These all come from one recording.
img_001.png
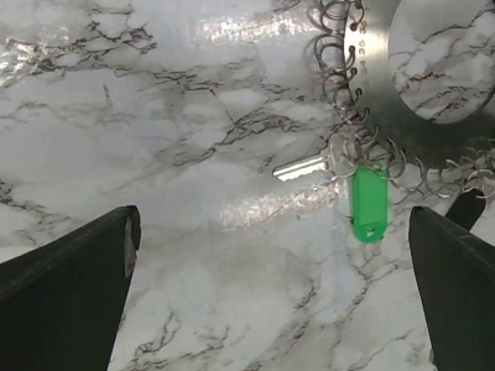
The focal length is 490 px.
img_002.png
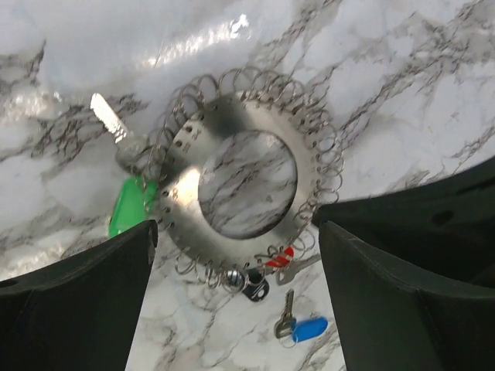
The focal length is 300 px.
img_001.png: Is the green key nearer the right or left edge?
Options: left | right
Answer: right
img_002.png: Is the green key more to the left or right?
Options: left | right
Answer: left
